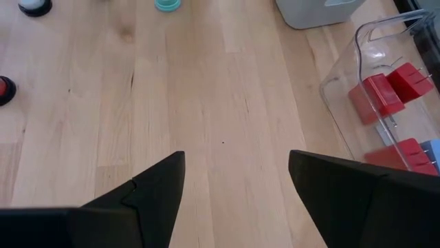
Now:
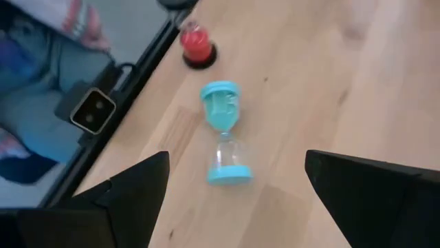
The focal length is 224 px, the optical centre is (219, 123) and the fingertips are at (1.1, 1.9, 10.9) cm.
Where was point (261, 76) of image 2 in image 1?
[65, 89]
